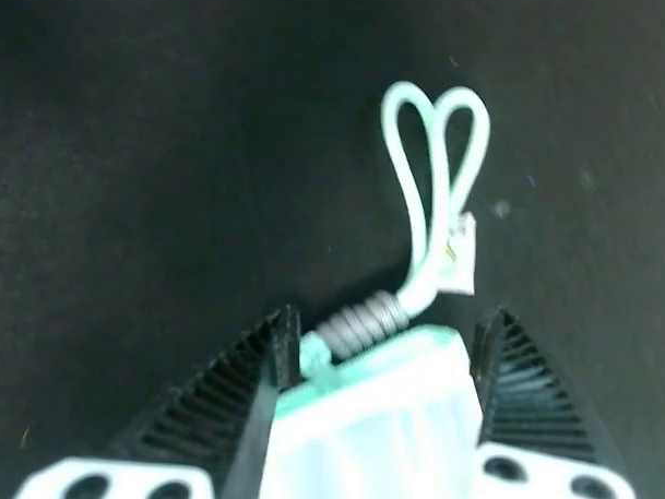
Can you see whether the surface at <519, 176> or the surface at <2, 21> is farther from the camera?
Options: the surface at <519, 176> | the surface at <2, 21>

the surface at <519, 176>

How far is the surface at <110, 399> from me, looking through this camera?
Options: 12.6 cm | 20.0 cm

20.0 cm

I want to know how far the surface at <9, 197> is from the surface at <2, 21>.
Options: 33.1 cm | 15.2 cm | 6.9 cm | 3.2 cm

6.9 cm

dist the surface at <382, 280> to the surface at <282, 120>?
Options: 3.8 cm | 8.6 cm | 5.7 cm | 2.6 cm

8.6 cm

From the camera, how far is the surface at <9, 197>?
Options: 12.0 cm | 30.1 cm | 19.0 cm | 47.7 cm

19.0 cm

